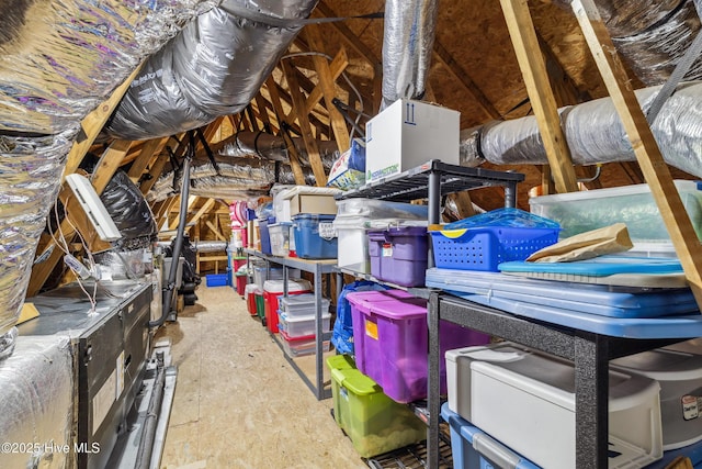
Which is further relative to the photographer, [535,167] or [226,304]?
[226,304]

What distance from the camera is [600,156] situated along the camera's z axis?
55.7 inches

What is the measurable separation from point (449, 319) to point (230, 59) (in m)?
1.47

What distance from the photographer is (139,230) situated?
2490mm

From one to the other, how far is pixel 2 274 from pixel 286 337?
7.15 ft

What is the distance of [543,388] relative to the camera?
753 mm

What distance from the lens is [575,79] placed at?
226cm

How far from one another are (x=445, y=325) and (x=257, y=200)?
3623mm

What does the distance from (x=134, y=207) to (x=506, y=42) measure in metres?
2.98

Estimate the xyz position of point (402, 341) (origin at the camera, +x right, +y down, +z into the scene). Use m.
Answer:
(0.21, 0.43, 1.26)

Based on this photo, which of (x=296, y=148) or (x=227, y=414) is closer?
(x=227, y=414)

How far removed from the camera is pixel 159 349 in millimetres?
2652

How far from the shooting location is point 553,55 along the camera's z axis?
7.07 ft

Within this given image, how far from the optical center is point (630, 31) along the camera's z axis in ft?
4.04

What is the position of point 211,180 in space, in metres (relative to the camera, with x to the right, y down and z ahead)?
(-1.85, -0.71, 4.13)

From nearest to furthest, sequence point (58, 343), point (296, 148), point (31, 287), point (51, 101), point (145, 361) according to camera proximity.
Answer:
point (51, 101) < point (58, 343) < point (31, 287) < point (145, 361) < point (296, 148)

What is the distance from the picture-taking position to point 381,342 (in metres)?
1.32

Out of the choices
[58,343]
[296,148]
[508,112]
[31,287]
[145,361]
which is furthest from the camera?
[296,148]

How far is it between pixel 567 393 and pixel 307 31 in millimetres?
2862

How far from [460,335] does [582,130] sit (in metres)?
1.06

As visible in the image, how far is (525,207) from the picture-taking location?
3.29 metres

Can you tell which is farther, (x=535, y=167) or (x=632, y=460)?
(x=535, y=167)

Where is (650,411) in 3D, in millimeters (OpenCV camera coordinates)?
(689, 406, 718)
